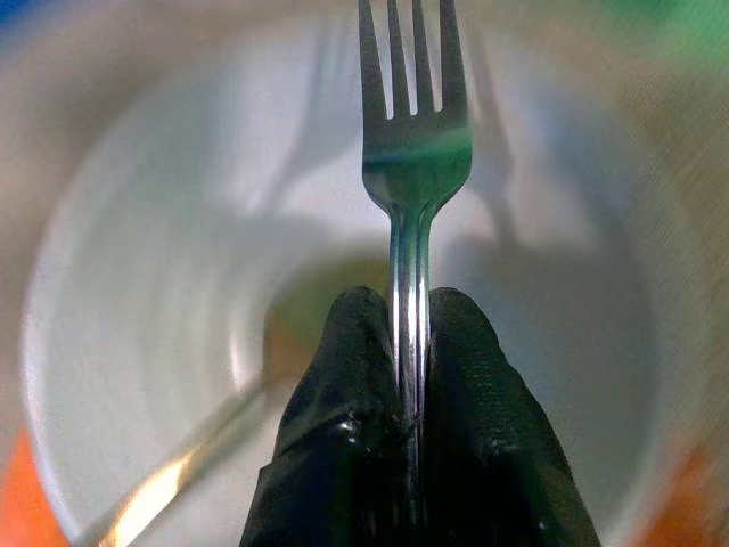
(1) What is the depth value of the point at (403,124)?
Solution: approx. 11 cm
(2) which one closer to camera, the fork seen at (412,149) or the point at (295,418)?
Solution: the point at (295,418)
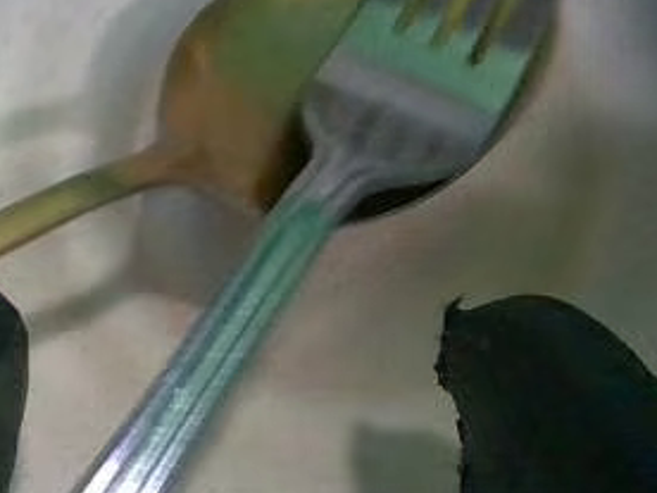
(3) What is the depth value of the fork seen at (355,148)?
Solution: approx. 13 cm
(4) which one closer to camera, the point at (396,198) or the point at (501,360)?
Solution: the point at (501,360)
